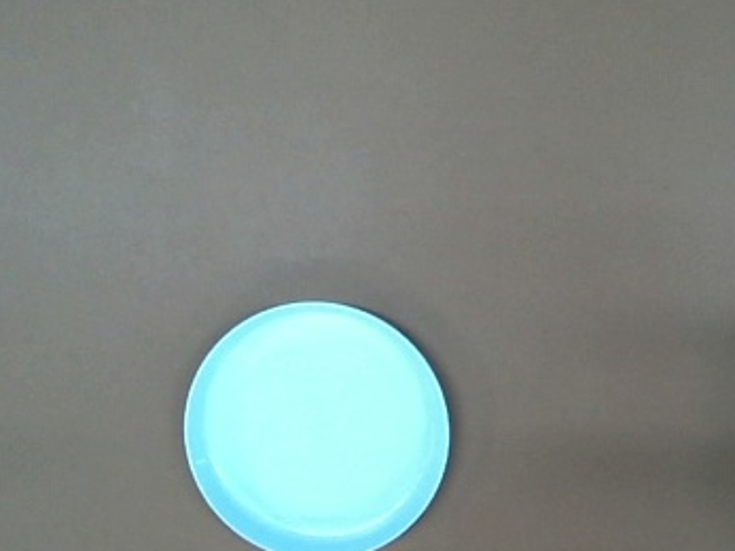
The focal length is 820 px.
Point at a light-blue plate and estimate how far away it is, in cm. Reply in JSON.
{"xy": [314, 405], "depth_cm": 58.8}
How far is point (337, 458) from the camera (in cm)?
59.3
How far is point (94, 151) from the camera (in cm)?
56.7
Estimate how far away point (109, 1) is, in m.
0.553
